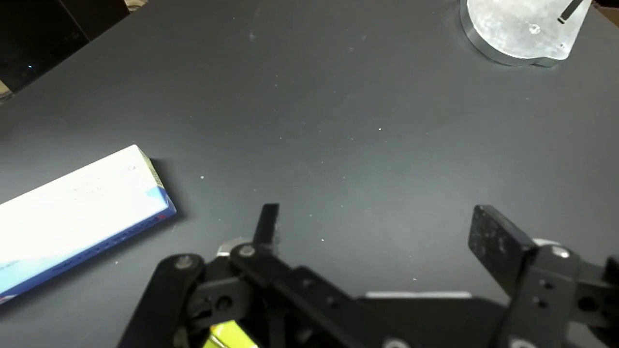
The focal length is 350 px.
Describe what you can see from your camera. A black gripper is over a dark grey table with a white and blue box on the left, a silvery metallic object at the top right and something bright yellow partly hidden behind the gripper.
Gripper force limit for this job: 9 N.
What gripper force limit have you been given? 9 N
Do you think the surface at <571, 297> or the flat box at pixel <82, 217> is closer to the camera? The surface at <571, 297> sits closer.
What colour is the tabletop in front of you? Dark grey
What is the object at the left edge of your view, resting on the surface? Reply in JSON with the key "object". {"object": "box"}
